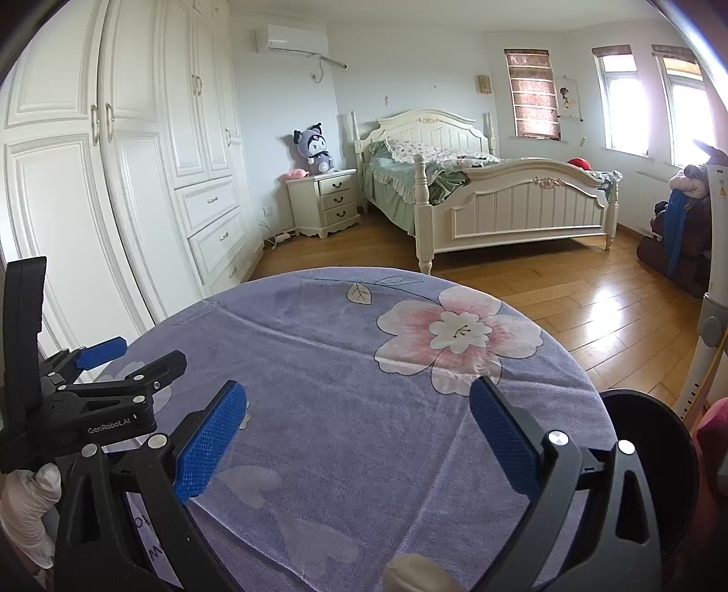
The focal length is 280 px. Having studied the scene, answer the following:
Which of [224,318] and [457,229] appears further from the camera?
[457,229]

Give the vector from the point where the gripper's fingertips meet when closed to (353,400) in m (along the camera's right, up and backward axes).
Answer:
(-0.004, -0.040, -0.085)

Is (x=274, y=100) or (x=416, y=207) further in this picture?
(x=274, y=100)

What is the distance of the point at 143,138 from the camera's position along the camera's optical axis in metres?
0.676

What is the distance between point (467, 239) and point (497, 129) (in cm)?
278.7

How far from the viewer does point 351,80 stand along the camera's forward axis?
256.7 cm

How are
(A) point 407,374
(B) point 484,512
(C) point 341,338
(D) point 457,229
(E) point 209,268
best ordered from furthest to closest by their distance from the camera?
(D) point 457,229 → (E) point 209,268 → (C) point 341,338 → (A) point 407,374 → (B) point 484,512

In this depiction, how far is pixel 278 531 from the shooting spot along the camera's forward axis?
12.5 centimetres

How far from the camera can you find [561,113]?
225.3 centimetres

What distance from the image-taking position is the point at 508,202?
56.76 inches

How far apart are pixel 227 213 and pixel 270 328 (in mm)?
1594

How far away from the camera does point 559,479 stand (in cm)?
4.7

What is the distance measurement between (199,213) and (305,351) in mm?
1295

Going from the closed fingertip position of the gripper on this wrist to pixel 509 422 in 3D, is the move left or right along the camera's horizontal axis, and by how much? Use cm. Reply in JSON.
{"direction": "right", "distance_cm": 5.0}

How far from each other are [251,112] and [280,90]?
0.432 meters

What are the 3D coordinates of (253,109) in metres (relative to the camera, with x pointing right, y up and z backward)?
(-1.016, 1.909, -2.106)

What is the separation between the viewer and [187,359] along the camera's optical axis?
0.931ft

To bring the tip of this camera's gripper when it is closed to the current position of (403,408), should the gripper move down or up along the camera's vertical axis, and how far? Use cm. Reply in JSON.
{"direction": "down", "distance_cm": 4.2}

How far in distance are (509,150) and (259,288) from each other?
4017 millimetres

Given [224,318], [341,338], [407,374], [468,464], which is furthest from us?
[224,318]

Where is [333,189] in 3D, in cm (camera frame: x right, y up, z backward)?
(-23.0, 110.5, -252.0)

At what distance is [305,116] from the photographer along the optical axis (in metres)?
2.510

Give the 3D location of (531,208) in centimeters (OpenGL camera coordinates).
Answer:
(112.1, 62.0, -147.2)

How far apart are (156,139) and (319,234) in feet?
6.222

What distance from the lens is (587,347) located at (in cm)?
88.2

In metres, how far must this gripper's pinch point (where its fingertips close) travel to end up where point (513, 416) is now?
0.072

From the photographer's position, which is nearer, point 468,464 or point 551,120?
point 468,464
